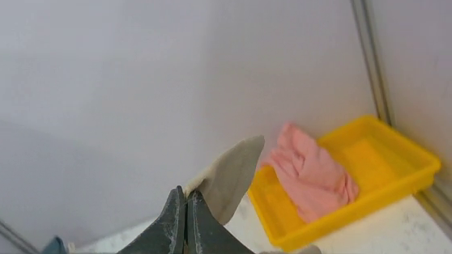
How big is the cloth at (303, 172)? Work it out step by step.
True size ≈ 20.8 cm
Opposite edges: (277, 142), (336, 209)
Size in pixels = √((336 − 277)² + (209 − 142)²) = 89 px
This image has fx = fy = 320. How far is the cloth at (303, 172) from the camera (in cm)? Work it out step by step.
Depth = focal length × true size ÷ size in pixels = 320 × 20.8 ÷ 89 = 74.8 cm
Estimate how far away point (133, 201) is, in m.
1.019
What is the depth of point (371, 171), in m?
0.718
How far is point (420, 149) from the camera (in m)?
0.647
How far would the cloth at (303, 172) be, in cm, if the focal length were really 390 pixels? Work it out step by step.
Depth = focal length × true size ÷ size in pixels = 390 × 20.8 ÷ 89 = 91.1 cm
